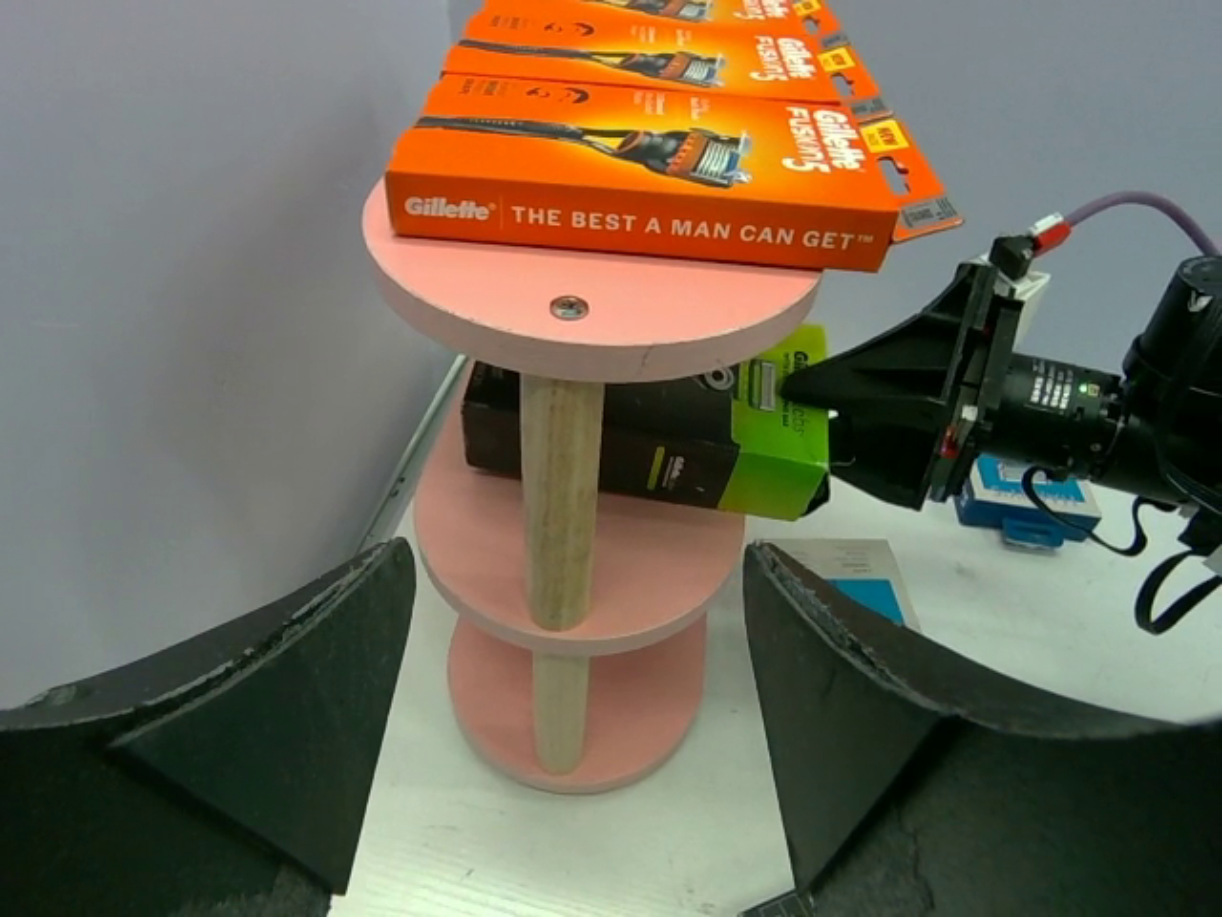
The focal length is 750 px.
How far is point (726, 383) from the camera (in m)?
0.391
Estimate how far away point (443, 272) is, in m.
0.251
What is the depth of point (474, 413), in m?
0.381
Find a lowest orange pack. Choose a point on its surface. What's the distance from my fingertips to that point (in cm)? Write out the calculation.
Where the fingertips would meet: pixel (581, 553), depth ≈ 14.9 cm
Lowest orange pack: pixel (587, 167), depth ≈ 25.8 cm
Forward = object depth − fingertip depth = 25.8 − 14.9 = 10.9 cm
Right of the fingertips ≈ -0.2 cm
Down from the fingertips ≈ -12.1 cm
Total distance = √(forward² + right² + down²) = √(10.9² + (-0.2)² + (-12.1)²) = 16.3 cm
